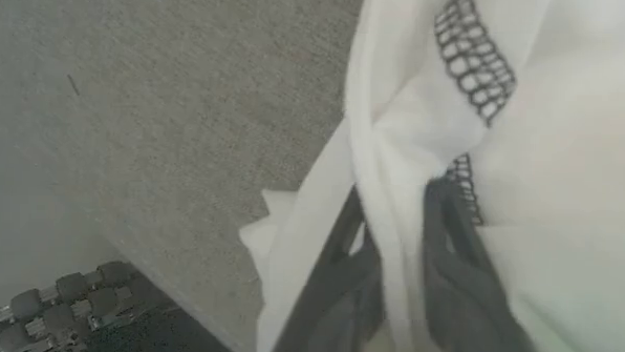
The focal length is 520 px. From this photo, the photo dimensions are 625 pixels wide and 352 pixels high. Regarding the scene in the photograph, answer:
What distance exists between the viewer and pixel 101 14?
0.17 m

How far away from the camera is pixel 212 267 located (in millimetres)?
159

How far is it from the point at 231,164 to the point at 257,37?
0.119 ft

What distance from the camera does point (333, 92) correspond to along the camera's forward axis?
0.13m

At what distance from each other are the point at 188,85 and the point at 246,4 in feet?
0.10

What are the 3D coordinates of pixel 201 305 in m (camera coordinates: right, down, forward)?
(-0.032, 0.038, 0.163)

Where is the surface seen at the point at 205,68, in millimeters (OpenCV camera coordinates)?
(-30, -30, 150)

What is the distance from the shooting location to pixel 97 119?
0.17 m

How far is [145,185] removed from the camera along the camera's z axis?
0.546 feet

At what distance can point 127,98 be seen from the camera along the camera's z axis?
16.5 centimetres

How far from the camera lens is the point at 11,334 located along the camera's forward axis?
494 millimetres

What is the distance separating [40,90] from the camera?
184 mm

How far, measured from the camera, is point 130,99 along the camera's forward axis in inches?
6.47

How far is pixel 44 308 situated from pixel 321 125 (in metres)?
0.45

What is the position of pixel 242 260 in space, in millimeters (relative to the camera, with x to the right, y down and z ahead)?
(-19, 24, 153)
